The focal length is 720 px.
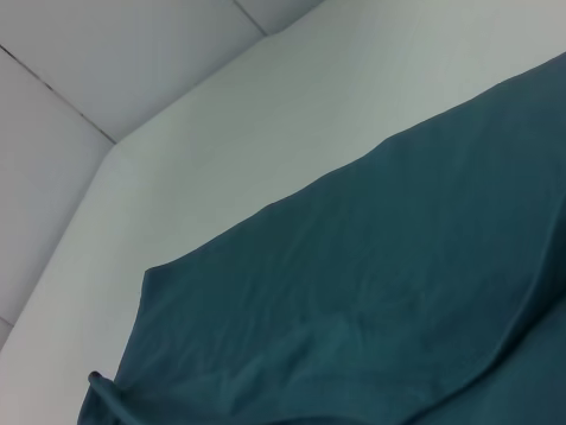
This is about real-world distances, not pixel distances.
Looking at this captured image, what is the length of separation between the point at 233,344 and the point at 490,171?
0.801 ft

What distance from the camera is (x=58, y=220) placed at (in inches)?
45.17

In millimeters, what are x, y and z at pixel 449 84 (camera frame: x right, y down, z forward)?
(137, -105, 598)

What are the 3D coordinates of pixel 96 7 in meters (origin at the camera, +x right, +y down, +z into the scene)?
(-0.270, -0.297, 1.052)

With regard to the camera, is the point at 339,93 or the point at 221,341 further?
the point at 339,93

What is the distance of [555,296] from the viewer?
0.377 m

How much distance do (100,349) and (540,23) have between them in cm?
53.0

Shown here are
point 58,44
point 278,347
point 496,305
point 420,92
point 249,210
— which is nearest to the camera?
point 496,305

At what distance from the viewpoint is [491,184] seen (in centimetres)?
47.7

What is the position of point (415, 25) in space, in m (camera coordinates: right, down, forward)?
(0.130, -0.184, 0.711)

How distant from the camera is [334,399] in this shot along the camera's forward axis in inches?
17.97

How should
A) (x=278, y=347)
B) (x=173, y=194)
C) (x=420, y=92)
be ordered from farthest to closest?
(x=173, y=194) → (x=420, y=92) → (x=278, y=347)

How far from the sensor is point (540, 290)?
375 millimetres

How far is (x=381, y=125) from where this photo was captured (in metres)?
0.635

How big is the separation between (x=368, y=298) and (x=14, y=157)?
2.620 ft

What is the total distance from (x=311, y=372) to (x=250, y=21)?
0.643 meters

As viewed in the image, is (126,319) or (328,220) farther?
(126,319)

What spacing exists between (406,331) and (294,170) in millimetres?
287

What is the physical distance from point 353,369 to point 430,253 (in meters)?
0.092

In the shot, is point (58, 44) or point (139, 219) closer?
point (139, 219)

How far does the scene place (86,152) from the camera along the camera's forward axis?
1222 mm

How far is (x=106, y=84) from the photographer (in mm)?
1166

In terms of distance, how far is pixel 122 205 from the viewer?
1016mm
